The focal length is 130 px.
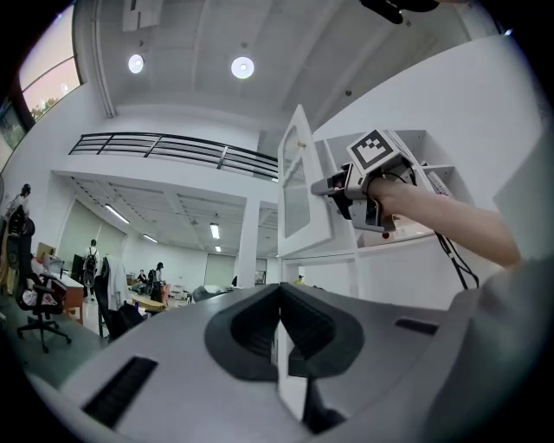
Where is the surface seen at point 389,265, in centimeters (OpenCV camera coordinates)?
(90.7, 36.4, 84.5)

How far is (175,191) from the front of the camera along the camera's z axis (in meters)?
1.894

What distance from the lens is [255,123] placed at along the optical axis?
337.4 cm

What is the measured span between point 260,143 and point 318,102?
7.891ft

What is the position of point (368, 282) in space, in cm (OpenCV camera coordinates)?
(81.4, 56.4, 98.6)

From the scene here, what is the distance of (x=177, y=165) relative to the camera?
1805mm

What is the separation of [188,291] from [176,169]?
529.7 centimetres

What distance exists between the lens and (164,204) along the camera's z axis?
247.2cm

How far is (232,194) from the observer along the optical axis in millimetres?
2031

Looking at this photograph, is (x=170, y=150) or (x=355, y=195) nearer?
(x=355, y=195)

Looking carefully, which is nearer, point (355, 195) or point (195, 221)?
point (355, 195)

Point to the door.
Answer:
[299, 186]

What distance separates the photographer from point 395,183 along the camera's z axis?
6.46 inches

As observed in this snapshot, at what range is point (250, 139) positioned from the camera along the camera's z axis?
10.357ft

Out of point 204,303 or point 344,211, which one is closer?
point 204,303

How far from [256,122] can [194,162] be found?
2.417 m

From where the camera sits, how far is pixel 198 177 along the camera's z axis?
1893mm

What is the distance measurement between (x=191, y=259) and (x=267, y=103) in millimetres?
6784
